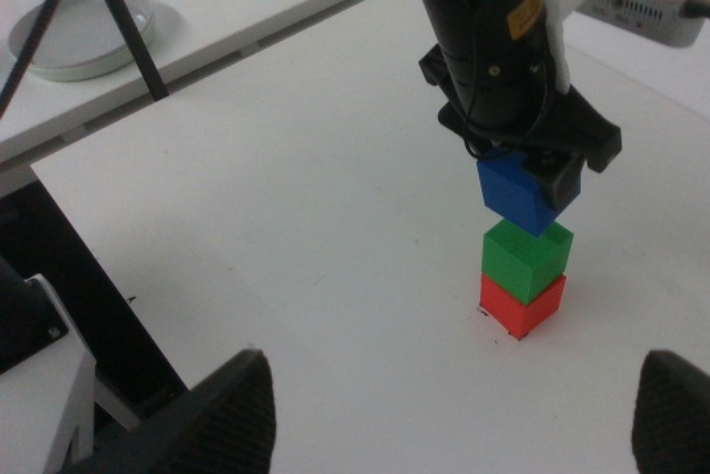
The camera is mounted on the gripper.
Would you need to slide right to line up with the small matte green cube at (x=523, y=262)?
Yes
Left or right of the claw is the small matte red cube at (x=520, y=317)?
Right
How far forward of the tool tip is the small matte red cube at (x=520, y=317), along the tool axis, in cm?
33.6 centimeters
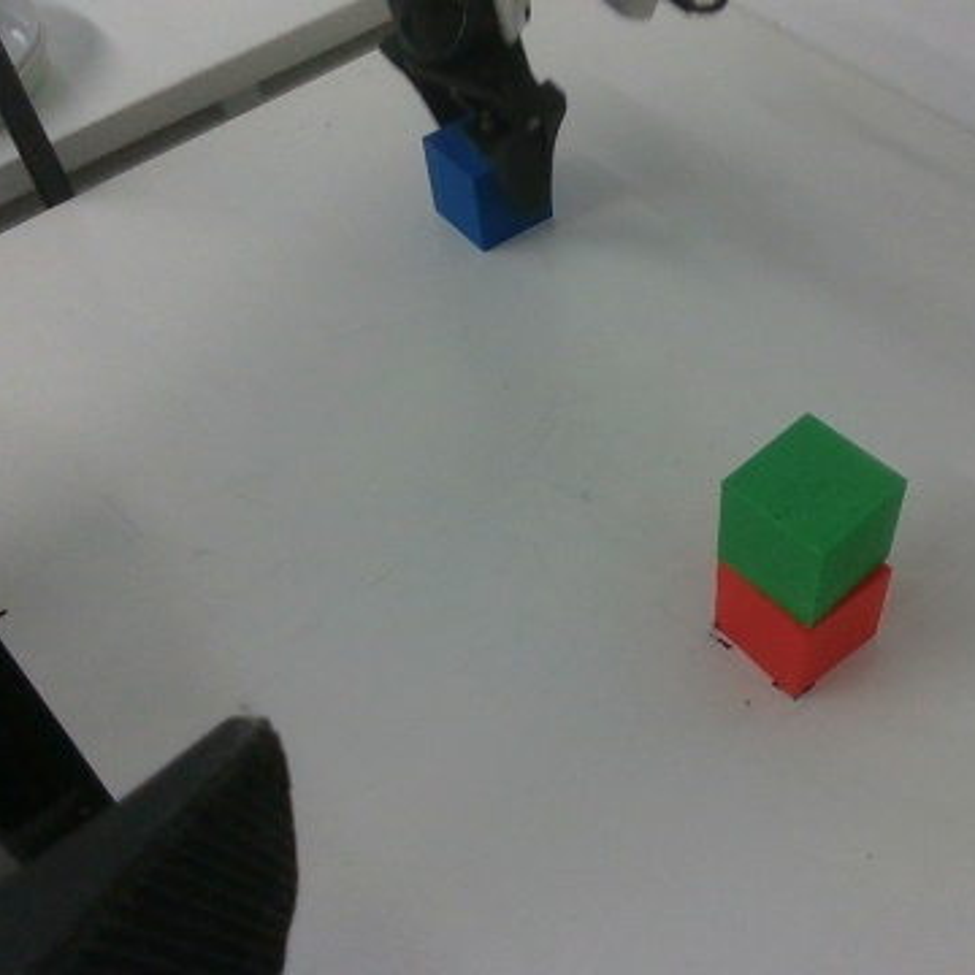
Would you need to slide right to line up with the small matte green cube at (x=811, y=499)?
Yes
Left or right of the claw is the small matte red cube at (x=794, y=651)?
Right
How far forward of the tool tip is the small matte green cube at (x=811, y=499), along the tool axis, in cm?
31.7 centimeters
